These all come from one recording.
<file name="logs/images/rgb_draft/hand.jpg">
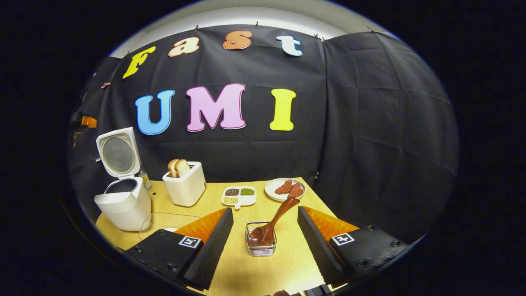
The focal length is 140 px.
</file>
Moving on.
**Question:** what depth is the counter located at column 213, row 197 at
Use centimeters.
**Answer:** 56.1 cm

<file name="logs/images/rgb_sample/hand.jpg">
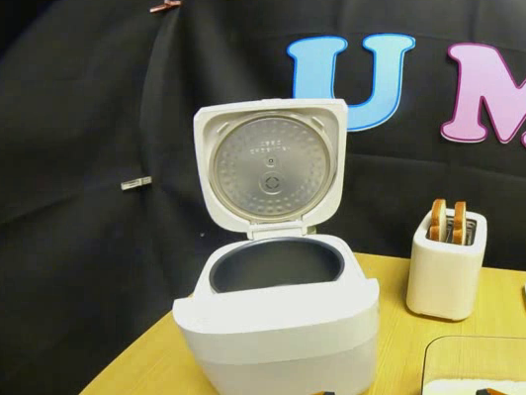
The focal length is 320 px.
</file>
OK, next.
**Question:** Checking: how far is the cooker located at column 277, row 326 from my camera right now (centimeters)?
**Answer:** 26.8 cm

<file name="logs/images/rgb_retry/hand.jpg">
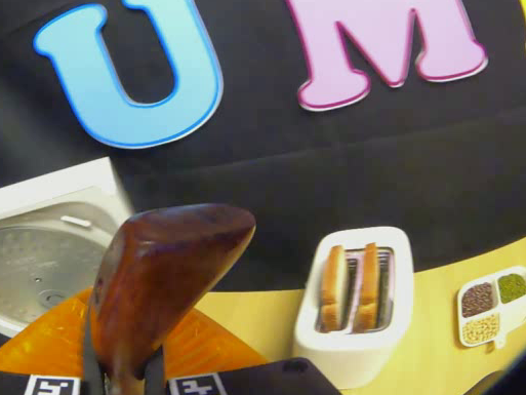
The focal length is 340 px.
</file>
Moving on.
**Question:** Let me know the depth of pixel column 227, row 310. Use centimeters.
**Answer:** 53.4 cm

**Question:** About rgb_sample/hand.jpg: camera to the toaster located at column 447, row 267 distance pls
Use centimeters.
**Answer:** 41.1 cm

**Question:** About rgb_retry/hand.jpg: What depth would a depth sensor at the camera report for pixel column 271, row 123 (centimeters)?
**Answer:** 52.8 cm

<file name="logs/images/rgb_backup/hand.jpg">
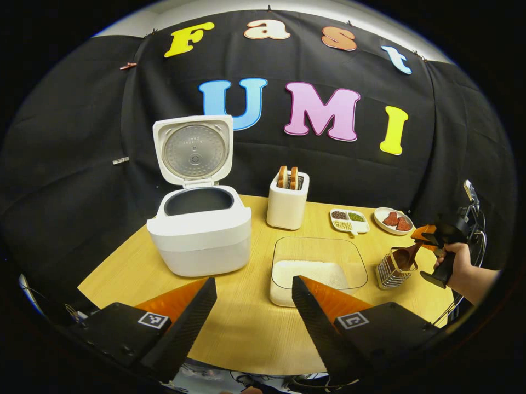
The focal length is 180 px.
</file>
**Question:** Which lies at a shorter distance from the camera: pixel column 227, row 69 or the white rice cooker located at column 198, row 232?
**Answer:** the white rice cooker located at column 198, row 232

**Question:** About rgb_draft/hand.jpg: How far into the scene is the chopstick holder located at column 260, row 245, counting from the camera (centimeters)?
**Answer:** 24.1 cm

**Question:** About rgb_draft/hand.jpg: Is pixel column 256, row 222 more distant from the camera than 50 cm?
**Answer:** no

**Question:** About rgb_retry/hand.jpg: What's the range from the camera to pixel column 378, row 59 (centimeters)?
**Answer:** 47.5 cm

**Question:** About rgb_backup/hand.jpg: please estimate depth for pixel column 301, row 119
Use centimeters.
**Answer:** 70.1 cm

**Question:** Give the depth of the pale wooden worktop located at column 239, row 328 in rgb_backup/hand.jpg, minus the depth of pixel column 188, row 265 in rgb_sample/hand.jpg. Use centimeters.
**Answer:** -80.5 cm

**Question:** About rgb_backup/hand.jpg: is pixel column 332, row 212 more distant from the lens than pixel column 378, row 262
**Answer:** yes

